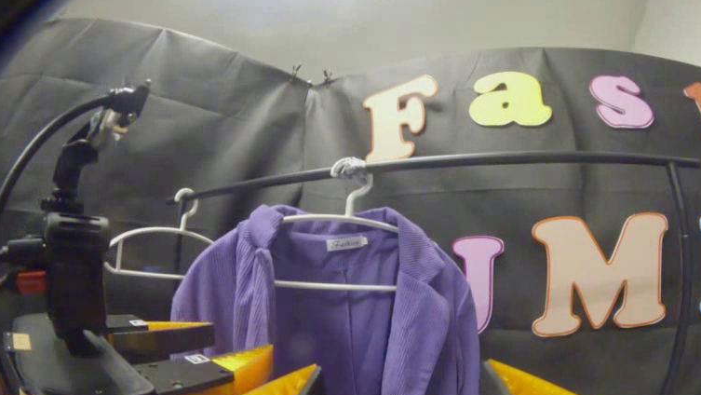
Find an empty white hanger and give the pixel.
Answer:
(150, 251)

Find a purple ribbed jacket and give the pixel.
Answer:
(350, 340)

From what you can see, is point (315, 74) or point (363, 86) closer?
point (363, 86)

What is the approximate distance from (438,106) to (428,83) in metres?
0.12

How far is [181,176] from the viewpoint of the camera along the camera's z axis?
0.70m

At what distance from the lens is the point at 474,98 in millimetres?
813

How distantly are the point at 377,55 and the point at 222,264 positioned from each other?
1.19 meters

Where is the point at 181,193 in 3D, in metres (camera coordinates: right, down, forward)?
(-0.332, -0.023, 0.518)

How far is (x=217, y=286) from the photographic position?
306 millimetres

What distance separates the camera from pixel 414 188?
78.7 centimetres

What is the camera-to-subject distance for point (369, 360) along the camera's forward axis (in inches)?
12.90

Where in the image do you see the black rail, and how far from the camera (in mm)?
[527,157], 321 mm

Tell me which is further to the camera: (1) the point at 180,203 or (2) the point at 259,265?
(1) the point at 180,203

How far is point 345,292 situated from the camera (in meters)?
0.35

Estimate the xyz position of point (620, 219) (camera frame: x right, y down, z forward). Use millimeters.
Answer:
(609, 25, 470)

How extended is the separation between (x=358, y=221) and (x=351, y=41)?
3.780 ft

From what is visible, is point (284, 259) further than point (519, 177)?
No

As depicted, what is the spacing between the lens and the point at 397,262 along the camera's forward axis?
37.5 centimetres

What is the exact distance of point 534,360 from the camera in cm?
46.5

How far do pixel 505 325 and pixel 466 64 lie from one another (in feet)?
3.09
